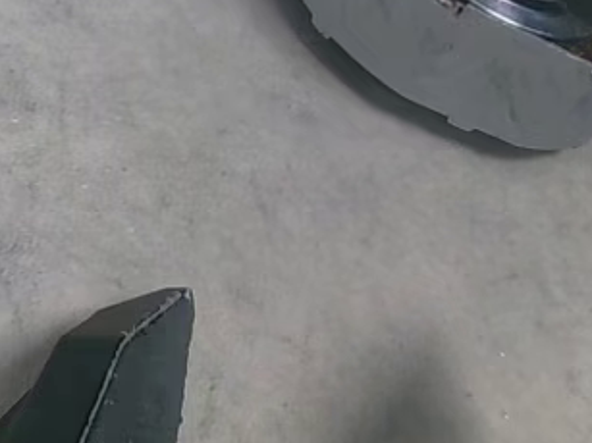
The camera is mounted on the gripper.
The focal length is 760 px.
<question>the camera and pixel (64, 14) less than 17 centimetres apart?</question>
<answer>yes</answer>
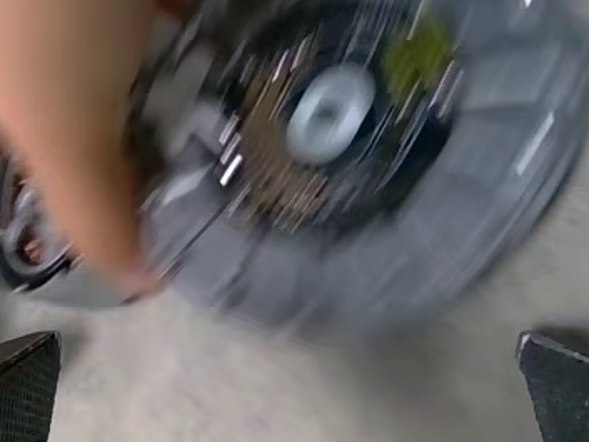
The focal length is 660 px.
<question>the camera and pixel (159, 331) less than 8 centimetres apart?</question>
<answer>no</answer>
